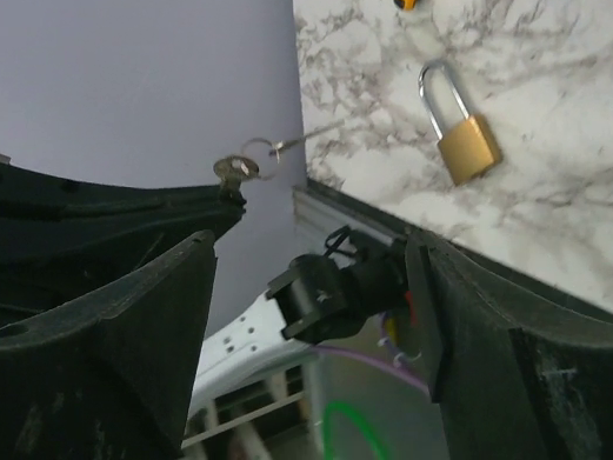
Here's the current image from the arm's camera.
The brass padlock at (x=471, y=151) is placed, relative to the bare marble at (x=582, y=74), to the left in this shot.
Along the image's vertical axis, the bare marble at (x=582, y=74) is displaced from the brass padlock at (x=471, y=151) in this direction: up.
